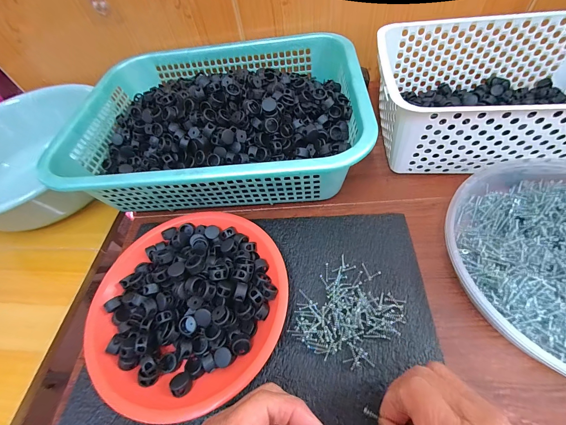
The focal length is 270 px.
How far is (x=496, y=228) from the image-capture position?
29.6cm

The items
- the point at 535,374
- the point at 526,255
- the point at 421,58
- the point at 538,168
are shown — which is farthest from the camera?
the point at 421,58

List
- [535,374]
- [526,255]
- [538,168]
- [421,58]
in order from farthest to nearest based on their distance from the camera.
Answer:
[421,58] > [538,168] > [526,255] > [535,374]

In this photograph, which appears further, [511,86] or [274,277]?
[511,86]

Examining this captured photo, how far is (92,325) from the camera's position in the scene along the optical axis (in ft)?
0.866

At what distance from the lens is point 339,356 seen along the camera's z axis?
0.806 ft

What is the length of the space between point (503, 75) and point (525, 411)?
0.440 meters

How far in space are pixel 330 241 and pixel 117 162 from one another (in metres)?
0.313

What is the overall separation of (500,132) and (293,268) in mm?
266

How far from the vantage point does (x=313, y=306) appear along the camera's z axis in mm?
269

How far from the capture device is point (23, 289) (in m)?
0.397

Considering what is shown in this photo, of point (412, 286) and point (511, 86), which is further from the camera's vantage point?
point (511, 86)

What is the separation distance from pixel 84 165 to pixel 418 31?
50.5 cm

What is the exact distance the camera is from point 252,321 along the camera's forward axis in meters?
0.257

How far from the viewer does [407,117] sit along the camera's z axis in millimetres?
290

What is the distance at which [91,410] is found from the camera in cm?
24.4

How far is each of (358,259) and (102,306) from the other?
269 mm

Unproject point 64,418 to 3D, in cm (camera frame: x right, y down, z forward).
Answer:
(-19.6, 18.5, 24.5)

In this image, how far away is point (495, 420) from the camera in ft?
0.508

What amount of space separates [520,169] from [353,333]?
0.286 m

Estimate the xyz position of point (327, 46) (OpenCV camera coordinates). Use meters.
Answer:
(0.070, -0.257, 0.413)

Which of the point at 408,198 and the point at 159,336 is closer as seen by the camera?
the point at 159,336

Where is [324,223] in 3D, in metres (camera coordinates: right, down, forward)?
(0.051, 0.014, 0.329)
